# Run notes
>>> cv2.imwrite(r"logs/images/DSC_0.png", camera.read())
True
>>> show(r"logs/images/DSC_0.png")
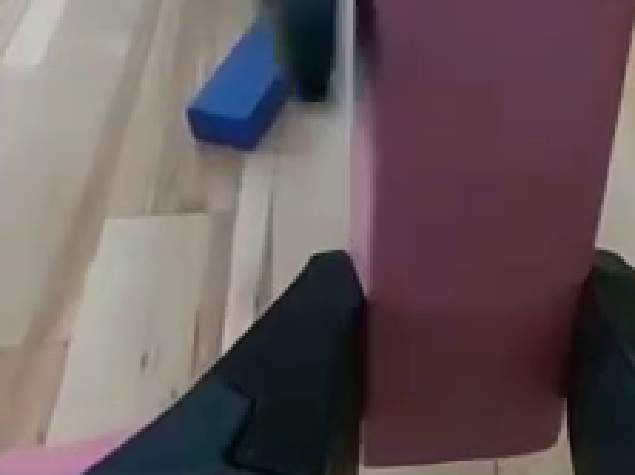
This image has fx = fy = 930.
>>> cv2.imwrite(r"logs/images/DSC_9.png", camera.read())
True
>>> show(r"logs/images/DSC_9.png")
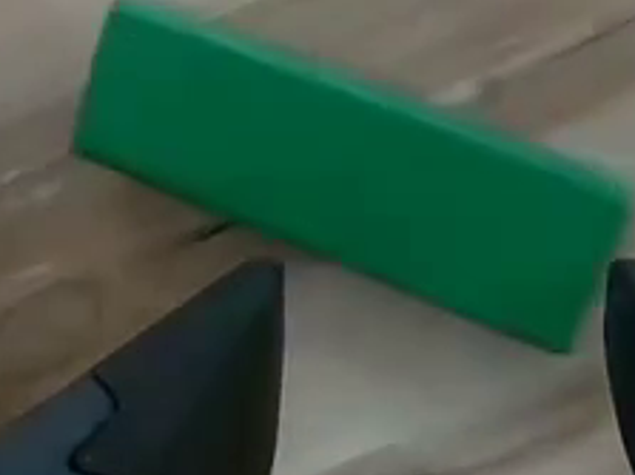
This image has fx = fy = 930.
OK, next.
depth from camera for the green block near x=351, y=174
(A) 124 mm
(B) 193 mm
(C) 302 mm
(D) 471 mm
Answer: (A)
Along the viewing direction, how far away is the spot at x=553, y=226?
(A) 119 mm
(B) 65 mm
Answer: (A)
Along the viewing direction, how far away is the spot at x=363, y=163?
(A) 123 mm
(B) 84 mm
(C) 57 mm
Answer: (A)
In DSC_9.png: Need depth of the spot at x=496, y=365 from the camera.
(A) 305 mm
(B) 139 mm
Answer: (B)
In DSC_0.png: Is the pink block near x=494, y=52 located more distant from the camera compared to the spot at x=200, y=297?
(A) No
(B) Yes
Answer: (A)
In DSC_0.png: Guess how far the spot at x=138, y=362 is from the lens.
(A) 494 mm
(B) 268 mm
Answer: (B)
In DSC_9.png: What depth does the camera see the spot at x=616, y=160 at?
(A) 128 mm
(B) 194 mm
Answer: (A)
